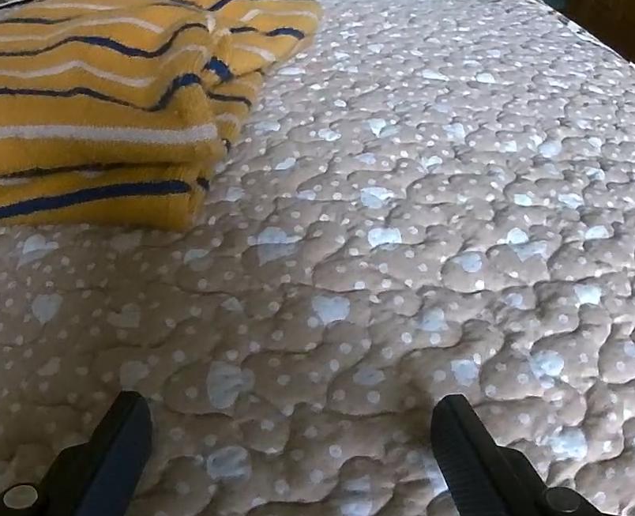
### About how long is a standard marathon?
About 42.2 kilometres

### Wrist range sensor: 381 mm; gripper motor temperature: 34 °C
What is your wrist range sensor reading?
381 mm

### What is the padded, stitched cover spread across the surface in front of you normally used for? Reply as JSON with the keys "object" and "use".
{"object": "quilted cover", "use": "covering a bed"}

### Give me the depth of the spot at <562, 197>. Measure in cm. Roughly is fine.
21

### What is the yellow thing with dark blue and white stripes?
It looks like a folded piece of striped fabric, probably a garment.

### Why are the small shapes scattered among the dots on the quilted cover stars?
They aren't stars; the shapes among the dots are hearts.

